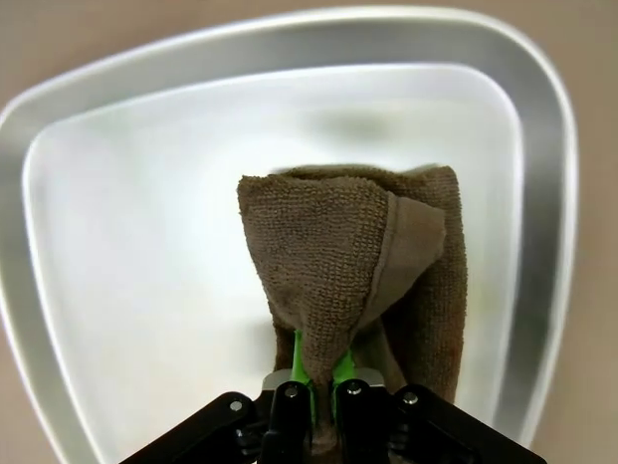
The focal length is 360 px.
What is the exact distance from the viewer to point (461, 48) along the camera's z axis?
12.7cm

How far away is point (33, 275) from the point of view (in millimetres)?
174

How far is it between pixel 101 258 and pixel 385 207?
0.489 feet

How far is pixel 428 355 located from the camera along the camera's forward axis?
135mm

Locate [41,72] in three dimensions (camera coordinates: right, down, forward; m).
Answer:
(-0.157, -0.095, 0.157)

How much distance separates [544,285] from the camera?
0.453ft

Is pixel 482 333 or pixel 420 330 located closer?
pixel 420 330

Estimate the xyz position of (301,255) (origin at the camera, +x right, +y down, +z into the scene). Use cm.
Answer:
(-0.2, 0.7, 11.1)

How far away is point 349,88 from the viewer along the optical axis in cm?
14.4

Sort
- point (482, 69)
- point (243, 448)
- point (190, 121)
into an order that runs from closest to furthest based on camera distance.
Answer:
1. point (243, 448)
2. point (482, 69)
3. point (190, 121)

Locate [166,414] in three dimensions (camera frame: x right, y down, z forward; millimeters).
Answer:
(-84, 108, 185)

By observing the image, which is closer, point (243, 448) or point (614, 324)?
point (243, 448)

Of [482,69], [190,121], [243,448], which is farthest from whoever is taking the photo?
[190,121]

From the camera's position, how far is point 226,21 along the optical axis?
5.72 inches

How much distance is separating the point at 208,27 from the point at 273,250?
11.1 centimetres

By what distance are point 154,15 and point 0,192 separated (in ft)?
0.431

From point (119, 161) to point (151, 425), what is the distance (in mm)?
157

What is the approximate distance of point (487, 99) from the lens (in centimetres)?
13.8

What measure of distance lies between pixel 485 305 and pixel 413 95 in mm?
101

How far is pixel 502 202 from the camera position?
146 mm

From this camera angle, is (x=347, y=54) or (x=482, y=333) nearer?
(x=347, y=54)

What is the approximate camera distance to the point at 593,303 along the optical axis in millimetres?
151

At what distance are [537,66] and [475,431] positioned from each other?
5.26 inches
